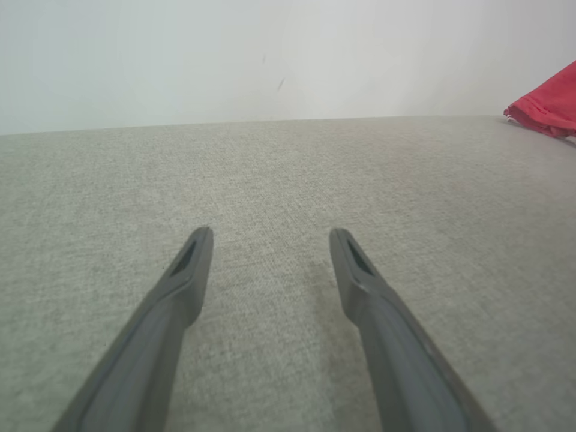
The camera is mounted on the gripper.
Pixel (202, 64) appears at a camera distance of 38.5 cm.
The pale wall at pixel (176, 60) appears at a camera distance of 36.8 cm.
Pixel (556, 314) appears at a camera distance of 11.5 cm.
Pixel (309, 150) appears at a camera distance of 20.9 cm.
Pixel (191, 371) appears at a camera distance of 7.7 cm.
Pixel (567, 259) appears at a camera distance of 14.5 cm.
